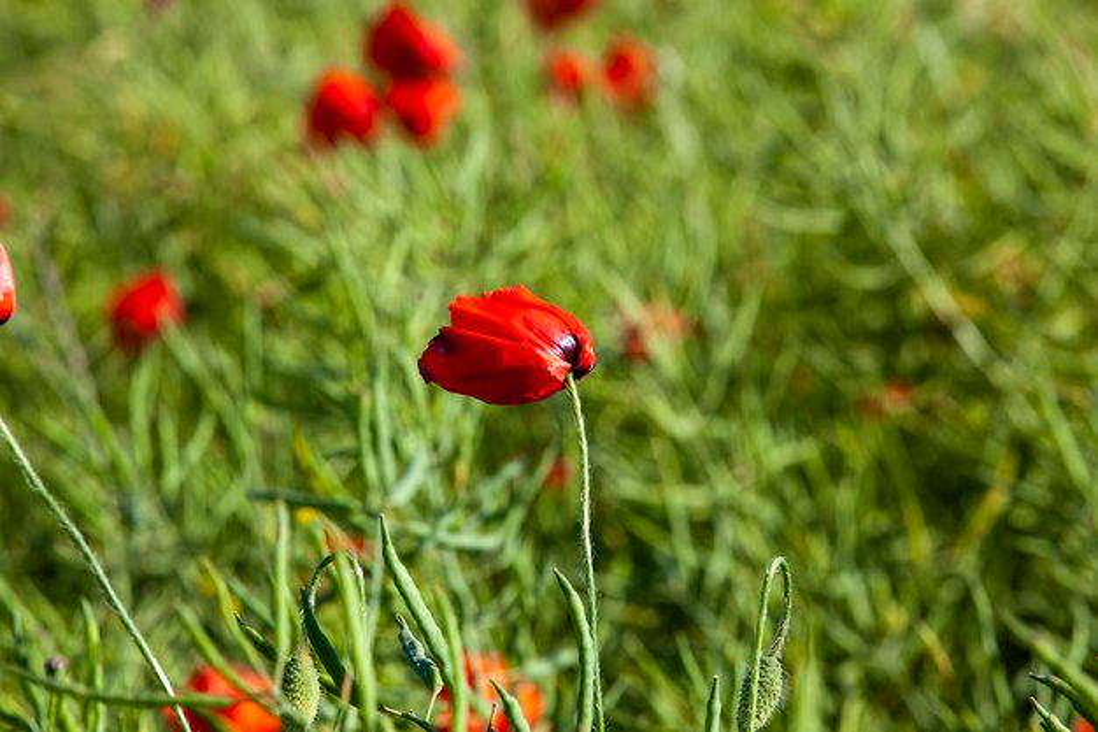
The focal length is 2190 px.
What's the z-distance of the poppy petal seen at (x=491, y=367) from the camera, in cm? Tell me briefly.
The z-distance from the camera to the poppy petal seen at (x=491, y=367) is 62.9cm.
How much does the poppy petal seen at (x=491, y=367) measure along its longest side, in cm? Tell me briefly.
Measured along its longest side, the poppy petal seen at (x=491, y=367) is about 4.2cm.
